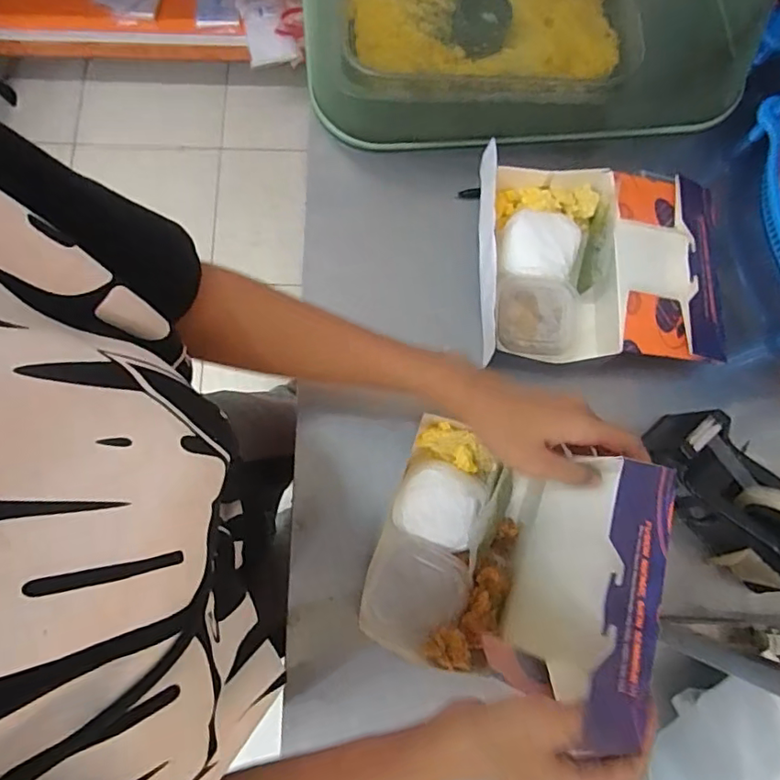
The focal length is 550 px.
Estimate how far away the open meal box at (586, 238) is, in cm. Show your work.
Edge pixels: (477, 257), (711, 257)
Real size ≈ 22.3 cm
Size in pixels = 711 - 477 = 234 px
Distance = focal length * real size / size in pixels = 550 * 22.3 / 234 = 52.4 cm
